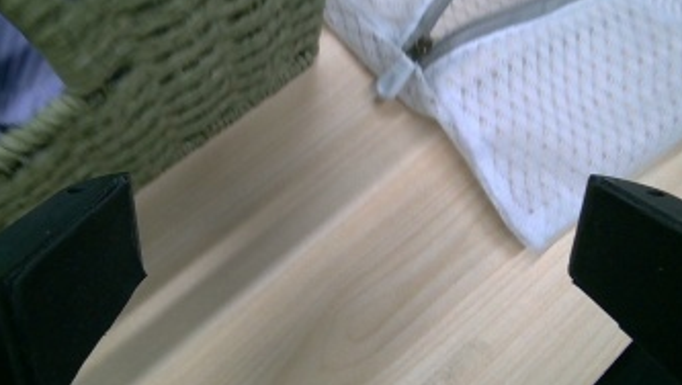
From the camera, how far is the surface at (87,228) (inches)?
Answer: 2.8 in or so.
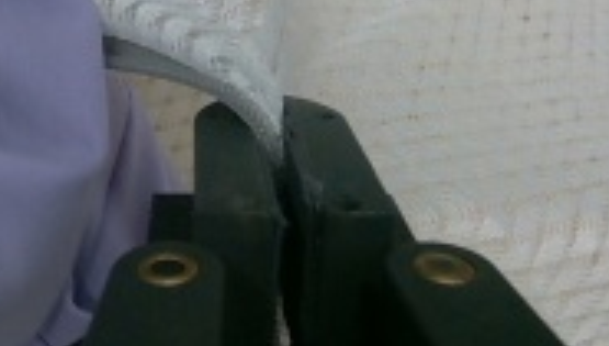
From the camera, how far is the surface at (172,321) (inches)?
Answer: 2.5 in or so.
